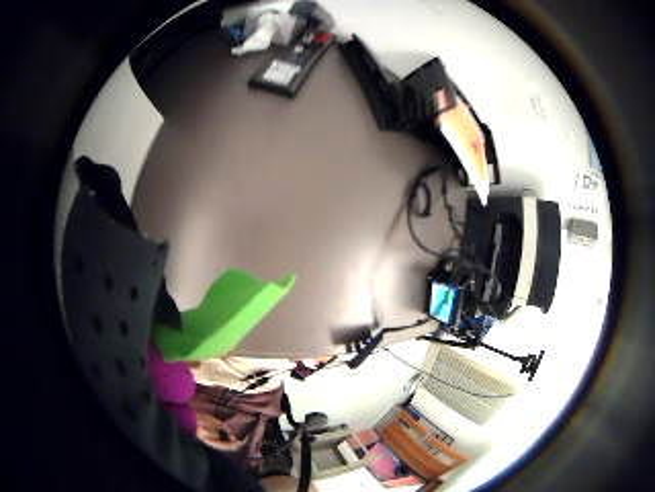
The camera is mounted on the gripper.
Query: Which one is closer to the lens, pixel x=381, y=152 or pixel x=265, y=249, in this image?
[A] pixel x=265, y=249
[B] pixel x=381, y=152
Result: A
Query: Quick one: pixel x=312, y=195 or pixel x=424, y=167, which is farther out from the camera?
[A] pixel x=312, y=195
[B] pixel x=424, y=167
Result: B
Query: Can you tell how far pixel x=287, y=259 is from the camera?
[A] 5.4 in
[B] 8.5 in
Result: B
Query: Looking at this photo, is pixel x=224, y=173 or pixel x=338, y=318 farther from where the picture was taken?
[A] pixel x=338, y=318
[B] pixel x=224, y=173
Result: A
Query: Tell me the distance between pixel x=265, y=249 and pixel x=312, y=195.
[A] 19.1 in
[B] 8.8 in
[C] 4.0 in
Result: C
